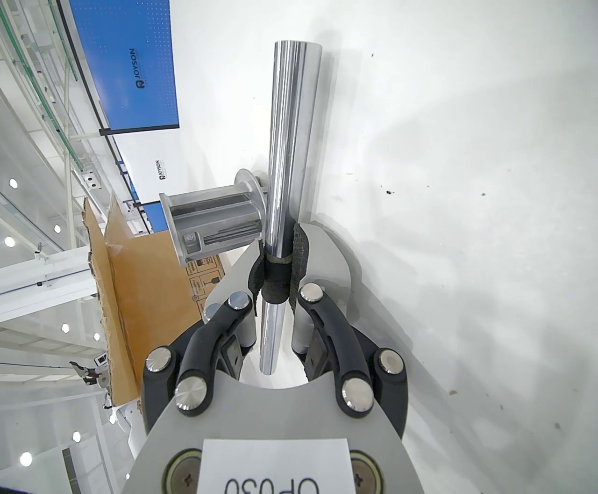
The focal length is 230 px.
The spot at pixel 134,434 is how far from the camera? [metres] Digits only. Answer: 0.580
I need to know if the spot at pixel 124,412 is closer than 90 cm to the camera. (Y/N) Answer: Y
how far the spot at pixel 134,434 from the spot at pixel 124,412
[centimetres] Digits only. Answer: 7.0
